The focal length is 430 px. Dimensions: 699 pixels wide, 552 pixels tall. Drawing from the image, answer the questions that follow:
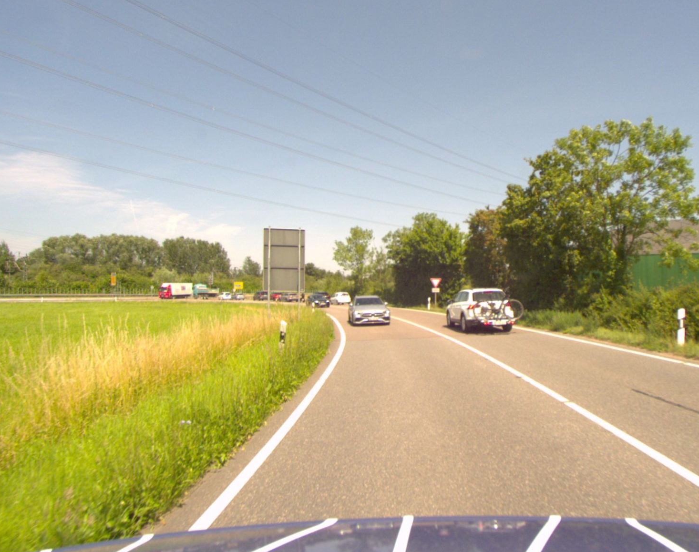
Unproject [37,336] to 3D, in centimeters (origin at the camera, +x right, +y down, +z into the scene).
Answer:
(-1686, 341, 2656)

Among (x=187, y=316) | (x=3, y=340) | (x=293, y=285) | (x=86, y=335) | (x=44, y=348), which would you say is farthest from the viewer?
(x=187, y=316)

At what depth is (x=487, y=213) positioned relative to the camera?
26733 millimetres

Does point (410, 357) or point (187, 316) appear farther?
point (187, 316)

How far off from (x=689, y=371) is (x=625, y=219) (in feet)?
31.7

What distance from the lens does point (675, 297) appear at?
1195 centimetres

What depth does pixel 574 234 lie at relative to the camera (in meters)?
18.1

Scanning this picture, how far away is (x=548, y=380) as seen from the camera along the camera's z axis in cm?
733

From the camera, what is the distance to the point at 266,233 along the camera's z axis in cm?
2003

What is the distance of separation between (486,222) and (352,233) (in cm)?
3455

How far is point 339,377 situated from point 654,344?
765 cm

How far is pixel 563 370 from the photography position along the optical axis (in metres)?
8.23

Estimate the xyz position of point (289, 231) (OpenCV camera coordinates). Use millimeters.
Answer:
(-2484, -1950, 20088)

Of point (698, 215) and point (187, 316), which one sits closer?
point (698, 215)

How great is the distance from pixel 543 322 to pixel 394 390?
428 inches

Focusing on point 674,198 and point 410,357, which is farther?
point 674,198

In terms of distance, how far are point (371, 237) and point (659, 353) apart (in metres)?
52.8

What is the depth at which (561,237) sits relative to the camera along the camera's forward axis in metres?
18.1

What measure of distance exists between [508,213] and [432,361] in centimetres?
1518

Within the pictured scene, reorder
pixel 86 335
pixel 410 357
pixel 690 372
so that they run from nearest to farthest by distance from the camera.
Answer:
pixel 690 372 → pixel 410 357 → pixel 86 335

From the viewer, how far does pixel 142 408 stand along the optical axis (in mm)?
6351

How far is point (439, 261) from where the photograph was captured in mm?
34946

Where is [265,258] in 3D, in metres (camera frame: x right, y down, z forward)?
(-3.54, -0.74, 20.03)
